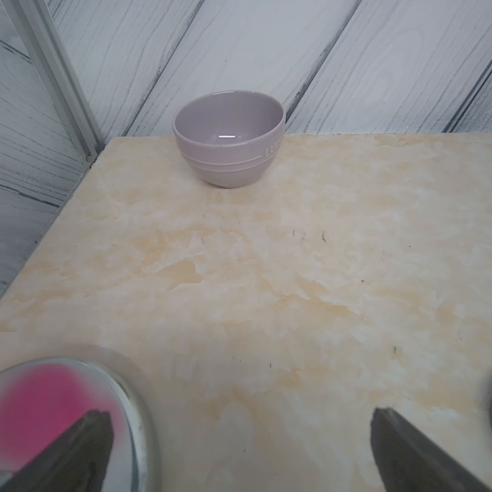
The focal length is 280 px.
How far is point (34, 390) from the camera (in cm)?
16.5
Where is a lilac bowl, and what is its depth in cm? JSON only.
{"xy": [228, 127], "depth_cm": 31.9}
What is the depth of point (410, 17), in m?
0.304
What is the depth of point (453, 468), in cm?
6.4
